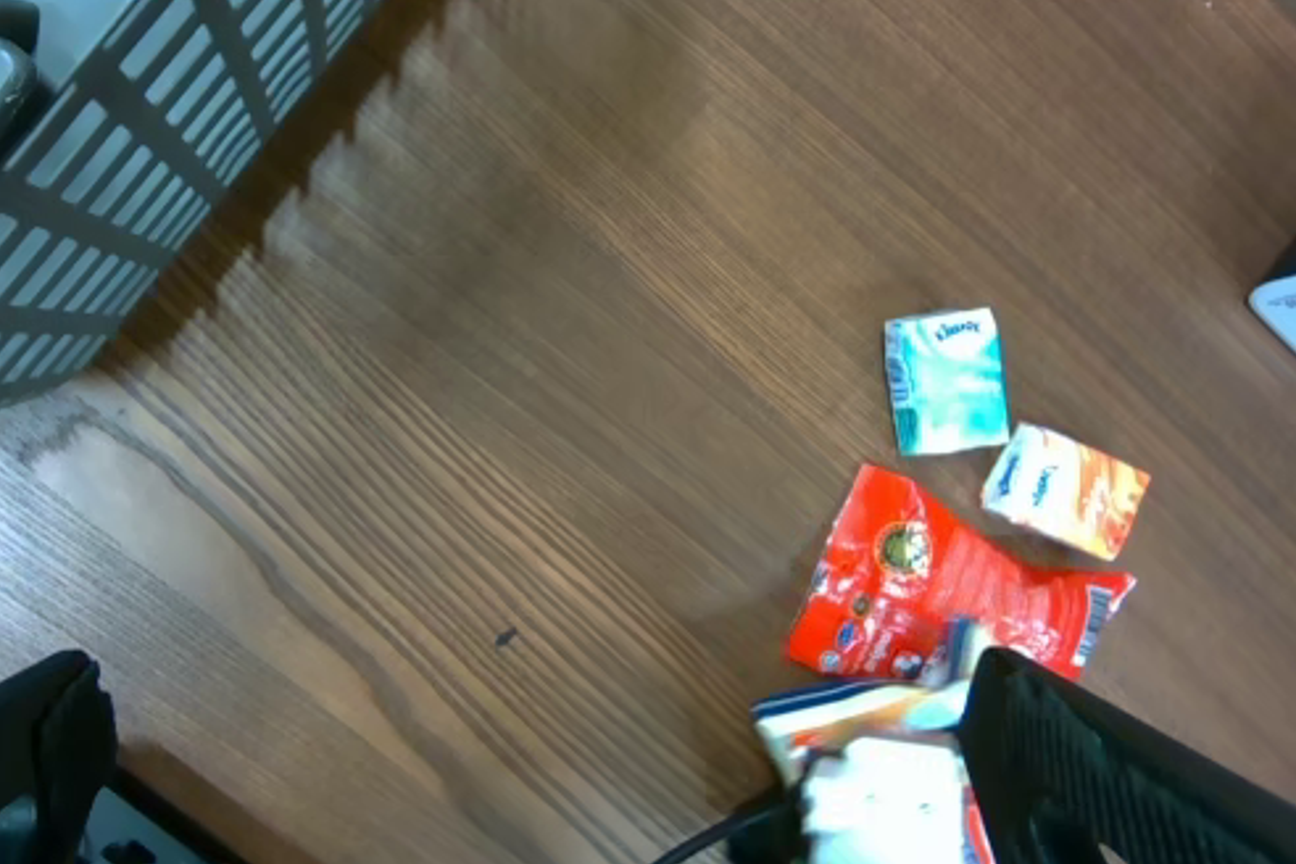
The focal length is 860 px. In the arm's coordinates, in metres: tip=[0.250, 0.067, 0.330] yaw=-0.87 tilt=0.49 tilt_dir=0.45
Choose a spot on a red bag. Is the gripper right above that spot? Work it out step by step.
Red bag: pixel (915, 575)
Spot straight below the gripper: (450, 470)
Error right in the image ≈ 0.252 m
Error up in the image ≈ -0.058 m
Image right, in the arm's axes = (cos(yaw), sin(yaw)) = (cos(-0.87), sin(-0.87)) = (0.645, -0.764)
Image up, in the arm's axes = (-sin(yaw), cos(yaw)) = (0.764, 0.645)
Move = error right * image right + error up * image up = 0.252 * (0.645, -0.764) + (-0.058) * (0.764, 0.645) = (0.118, -0.230) m
Target = tip + move = (0.250, 0.067) + (0.118, -0.230) = (0.368, -0.163) m
Distance to move = sqrt(0.118^2 + (-0.230)^2) = 0.259 m
Lined up (within 0.02 m)? 0.259 >= 0.02, so no
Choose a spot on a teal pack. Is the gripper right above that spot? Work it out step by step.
Teal pack: pixel (944, 364)
Spot straight below the gripper: (450, 470)
Error right in the image ≈ 0.251 m
Error up in the image ≈ 0.055 m
Image right, in the arm's axes = (cos(yaw), sin(yaw)) = (cos(-0.87), sin(-0.87)) = (0.645, -0.764)
Image up, in the arm's axes = (-sin(yaw), cos(yaw)) = (0.764, 0.645)
Move = error right * image right + error up * image up = 0.251 * (0.645, -0.764) + 0.055 * (0.764, 0.645) = (0.204, -0.156) m
Target = tip + move = (0.250, 0.067) + (0.204, -0.156) = (0.454, -0.089) m
Distance to move = sqrt(0.204^2 + (-0.156)^2) = 0.257 m
Lined up (within 0.02 m)? 0.257 >= 0.02, so no
